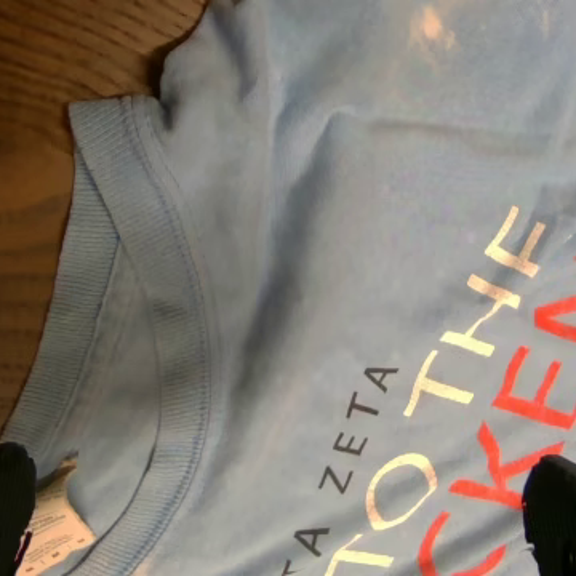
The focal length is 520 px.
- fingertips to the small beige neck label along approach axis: 4.9 cm
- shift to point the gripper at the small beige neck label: 7.4 cm to the left / 8.0 cm down
